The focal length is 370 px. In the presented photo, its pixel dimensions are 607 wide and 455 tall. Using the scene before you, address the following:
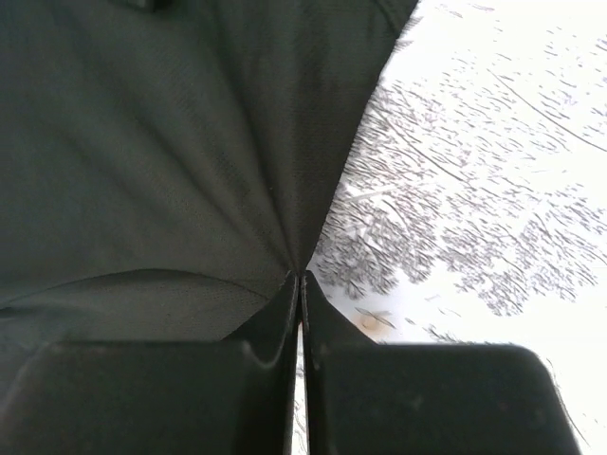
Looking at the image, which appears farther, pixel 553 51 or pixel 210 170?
pixel 210 170

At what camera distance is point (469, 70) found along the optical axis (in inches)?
4.80

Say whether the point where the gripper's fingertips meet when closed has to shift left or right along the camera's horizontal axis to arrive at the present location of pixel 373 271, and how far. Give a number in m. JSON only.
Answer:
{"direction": "right", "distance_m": 0.030}

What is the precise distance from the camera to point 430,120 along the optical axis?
0.129 metres

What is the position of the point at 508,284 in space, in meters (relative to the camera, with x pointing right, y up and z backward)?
(0.079, -0.021, -0.143)

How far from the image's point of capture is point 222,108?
0.459 feet

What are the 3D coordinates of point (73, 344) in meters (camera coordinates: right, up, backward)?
(-0.021, -0.011, -0.034)

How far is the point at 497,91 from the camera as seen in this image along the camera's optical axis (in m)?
0.122

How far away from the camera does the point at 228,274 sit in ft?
0.534

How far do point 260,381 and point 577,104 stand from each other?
0.134 metres

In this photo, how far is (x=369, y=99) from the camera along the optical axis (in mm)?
131

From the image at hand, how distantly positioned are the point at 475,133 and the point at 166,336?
0.527 ft

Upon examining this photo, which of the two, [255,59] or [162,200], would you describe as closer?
[255,59]

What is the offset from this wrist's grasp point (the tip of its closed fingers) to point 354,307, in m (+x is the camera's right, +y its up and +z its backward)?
(0.023, -0.013, -0.009)

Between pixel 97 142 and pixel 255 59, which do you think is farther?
pixel 97 142

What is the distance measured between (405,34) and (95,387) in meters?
0.130

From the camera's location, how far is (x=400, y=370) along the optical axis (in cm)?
3.2

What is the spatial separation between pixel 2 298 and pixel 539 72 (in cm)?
25.5

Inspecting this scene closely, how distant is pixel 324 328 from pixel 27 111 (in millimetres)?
157

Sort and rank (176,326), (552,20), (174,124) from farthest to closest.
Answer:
(176,326), (174,124), (552,20)

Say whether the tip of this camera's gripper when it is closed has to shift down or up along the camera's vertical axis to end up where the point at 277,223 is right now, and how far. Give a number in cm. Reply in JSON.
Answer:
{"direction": "up", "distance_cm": 2.3}

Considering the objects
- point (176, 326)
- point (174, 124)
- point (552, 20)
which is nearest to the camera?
point (552, 20)

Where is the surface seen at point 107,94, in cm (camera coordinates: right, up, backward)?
(-7.8, 5.5, -14.7)

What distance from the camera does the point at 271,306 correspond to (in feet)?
0.344

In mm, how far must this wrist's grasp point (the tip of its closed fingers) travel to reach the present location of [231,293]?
36

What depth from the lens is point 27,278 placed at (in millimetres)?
182

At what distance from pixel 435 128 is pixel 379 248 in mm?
49
